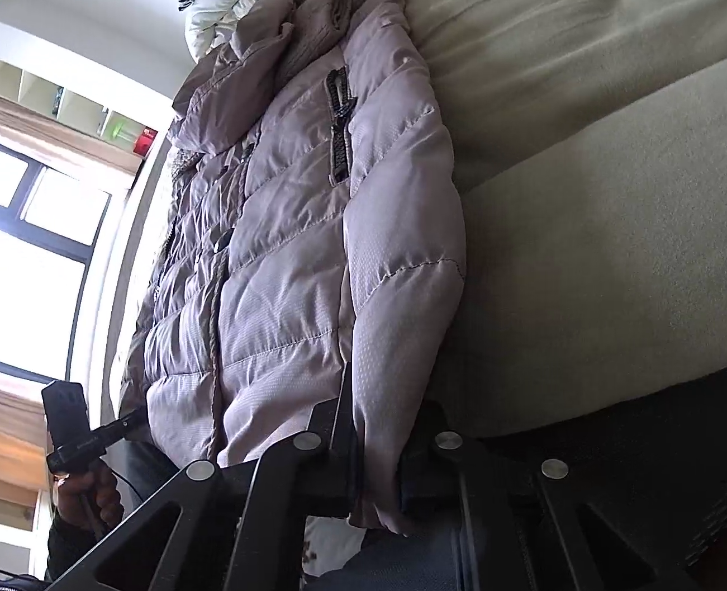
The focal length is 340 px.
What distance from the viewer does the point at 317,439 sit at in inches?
3.21

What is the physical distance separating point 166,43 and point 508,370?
8.622 feet

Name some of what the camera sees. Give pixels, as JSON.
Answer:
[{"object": "dark-framed window", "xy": [10, 239]}]

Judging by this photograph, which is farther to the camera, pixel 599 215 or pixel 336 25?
pixel 336 25

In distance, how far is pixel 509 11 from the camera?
16.8 cm

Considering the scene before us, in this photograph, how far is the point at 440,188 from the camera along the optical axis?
103mm

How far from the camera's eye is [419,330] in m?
0.090

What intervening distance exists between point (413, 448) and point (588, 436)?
66 mm

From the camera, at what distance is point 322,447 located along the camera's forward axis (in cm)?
7.9

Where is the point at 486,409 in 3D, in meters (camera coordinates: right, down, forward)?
(0.047, 0.044, 0.121)

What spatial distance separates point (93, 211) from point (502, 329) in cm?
287.5

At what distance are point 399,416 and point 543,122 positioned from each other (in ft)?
0.493

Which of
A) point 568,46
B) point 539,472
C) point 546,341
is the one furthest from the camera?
point 568,46

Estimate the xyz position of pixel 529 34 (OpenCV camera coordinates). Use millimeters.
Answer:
(105, -166, 155)

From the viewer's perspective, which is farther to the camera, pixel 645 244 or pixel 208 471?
pixel 645 244

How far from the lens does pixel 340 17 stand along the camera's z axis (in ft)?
0.898

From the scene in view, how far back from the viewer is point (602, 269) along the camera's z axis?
103mm

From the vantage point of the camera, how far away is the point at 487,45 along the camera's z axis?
175mm
